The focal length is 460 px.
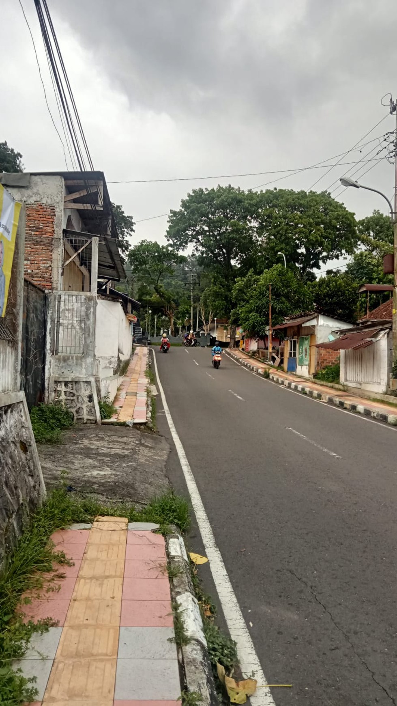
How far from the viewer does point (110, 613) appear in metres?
2.94

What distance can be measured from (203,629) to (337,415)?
1100cm

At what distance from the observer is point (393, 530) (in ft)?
15.0

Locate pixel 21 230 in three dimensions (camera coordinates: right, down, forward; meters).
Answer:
(-1.70, -1.18, 4.45)

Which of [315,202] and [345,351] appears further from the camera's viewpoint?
[315,202]

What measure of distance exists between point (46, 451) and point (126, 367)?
18260 mm

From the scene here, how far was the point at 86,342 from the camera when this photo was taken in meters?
9.54

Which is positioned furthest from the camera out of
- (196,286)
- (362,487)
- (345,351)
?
(196,286)

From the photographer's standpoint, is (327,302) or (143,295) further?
(143,295)

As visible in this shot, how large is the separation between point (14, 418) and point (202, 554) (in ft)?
6.82

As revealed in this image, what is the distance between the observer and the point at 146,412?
11.4 metres

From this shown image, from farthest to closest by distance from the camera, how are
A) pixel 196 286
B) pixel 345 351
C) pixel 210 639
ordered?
pixel 196 286 > pixel 345 351 > pixel 210 639

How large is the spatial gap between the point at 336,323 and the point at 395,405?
32.4 ft

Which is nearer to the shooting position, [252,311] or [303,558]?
[303,558]

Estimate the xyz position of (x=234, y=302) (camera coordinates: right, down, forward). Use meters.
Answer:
(3.54, -4.86, 44.94)

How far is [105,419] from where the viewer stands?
9.84 m

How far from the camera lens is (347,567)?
381cm

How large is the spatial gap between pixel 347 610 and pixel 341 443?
589 cm

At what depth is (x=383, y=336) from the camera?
16.8 meters

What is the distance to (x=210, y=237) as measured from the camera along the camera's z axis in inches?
1868

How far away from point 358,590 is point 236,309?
113 ft

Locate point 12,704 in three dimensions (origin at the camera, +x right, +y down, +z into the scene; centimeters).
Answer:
(-85, 160, 211)

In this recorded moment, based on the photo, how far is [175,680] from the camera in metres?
2.39
